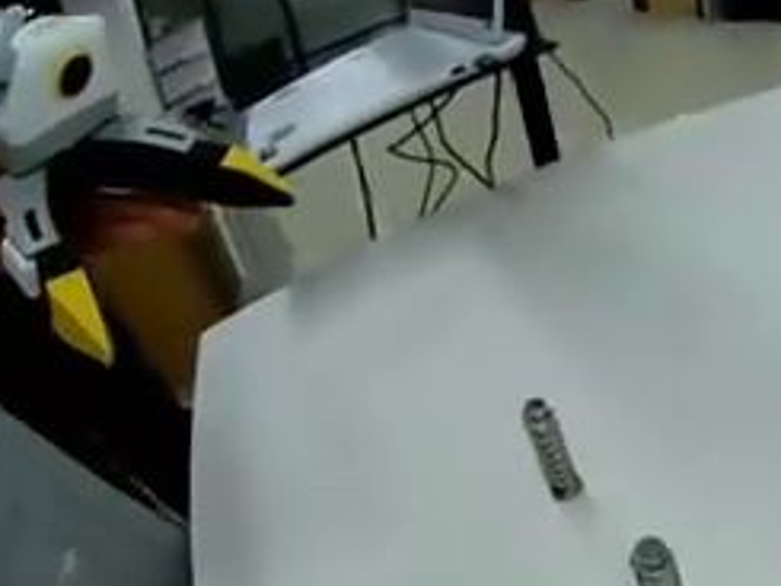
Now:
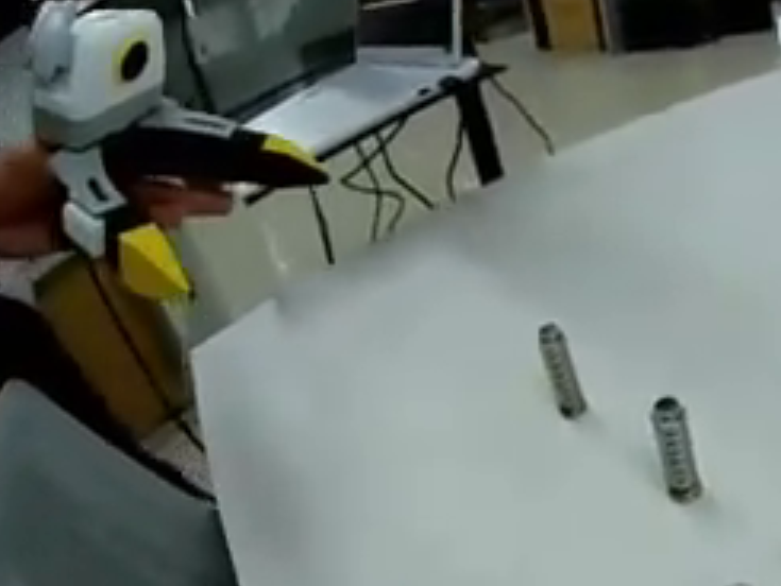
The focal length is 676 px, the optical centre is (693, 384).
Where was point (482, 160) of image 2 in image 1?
[538, 140]
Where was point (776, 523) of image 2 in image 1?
out of view
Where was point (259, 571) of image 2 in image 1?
out of view
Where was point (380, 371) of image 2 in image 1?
[375, 394]
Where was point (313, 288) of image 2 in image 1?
[333, 276]
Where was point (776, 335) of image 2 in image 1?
out of view
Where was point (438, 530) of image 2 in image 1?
out of view
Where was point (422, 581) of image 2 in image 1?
out of view
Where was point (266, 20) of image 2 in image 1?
out of view
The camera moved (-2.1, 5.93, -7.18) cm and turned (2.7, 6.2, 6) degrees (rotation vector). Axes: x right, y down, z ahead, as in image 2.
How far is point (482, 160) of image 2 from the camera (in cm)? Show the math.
Same point in image 1: (538, 140)
Lens distortion: too large to triangulate
Estimated depth: about 82.8 cm
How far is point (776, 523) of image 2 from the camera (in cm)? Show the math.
Same point in image 1: out of view, so can't triangulate
Estimated depth: about 30.9 cm
